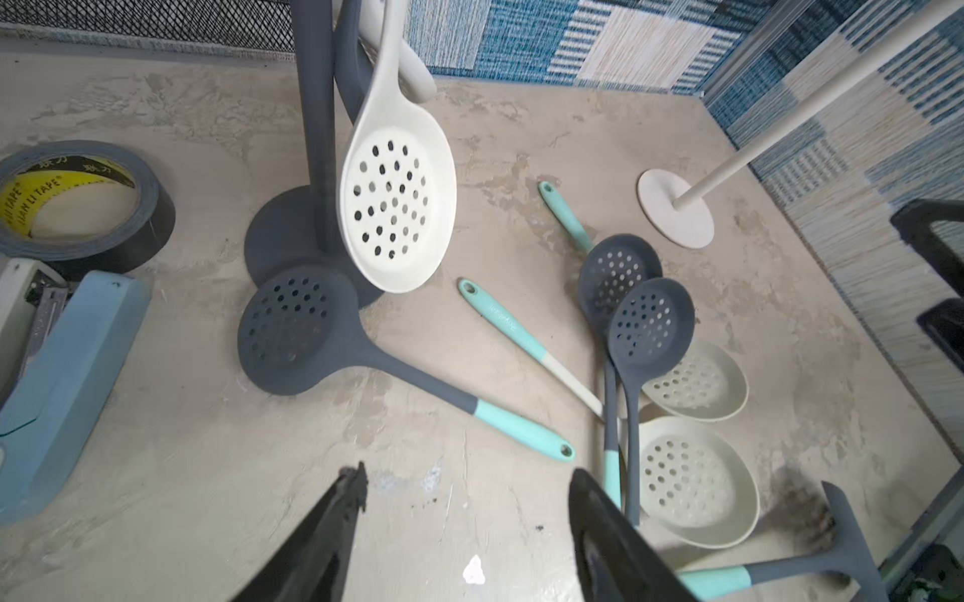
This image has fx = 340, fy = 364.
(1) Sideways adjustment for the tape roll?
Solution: left: 0.295 metres
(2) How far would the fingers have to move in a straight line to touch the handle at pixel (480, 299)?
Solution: about 0.253 metres
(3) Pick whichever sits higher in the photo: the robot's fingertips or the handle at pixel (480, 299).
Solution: the handle at pixel (480, 299)
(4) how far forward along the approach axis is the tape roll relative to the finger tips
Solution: about 0.228 metres
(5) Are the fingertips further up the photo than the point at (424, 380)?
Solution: no
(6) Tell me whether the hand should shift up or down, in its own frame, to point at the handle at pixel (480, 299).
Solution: down
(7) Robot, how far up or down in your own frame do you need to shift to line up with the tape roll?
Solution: up: 0.056 metres
